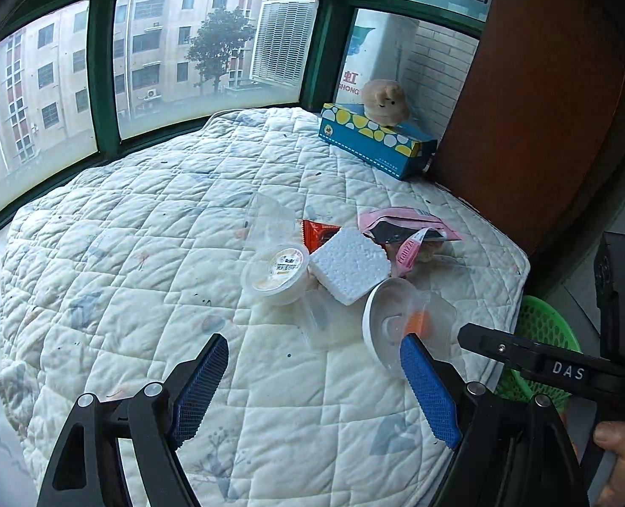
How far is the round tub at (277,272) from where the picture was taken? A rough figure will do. From where the picture was taken, the round tub at (277,272) is about 25cm away.
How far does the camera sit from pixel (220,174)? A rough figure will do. From where the picture was taken, pixel (220,174) is about 41cm away.
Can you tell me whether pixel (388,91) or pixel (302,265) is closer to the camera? Comparing pixel (388,91) and pixel (302,265), the smaller distance from the camera belongs to pixel (302,265).
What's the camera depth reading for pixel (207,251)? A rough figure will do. Pixel (207,251) is at a depth of 29cm.
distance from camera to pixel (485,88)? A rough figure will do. From the viewpoint of this photo, pixel (485,88) is 34cm away.
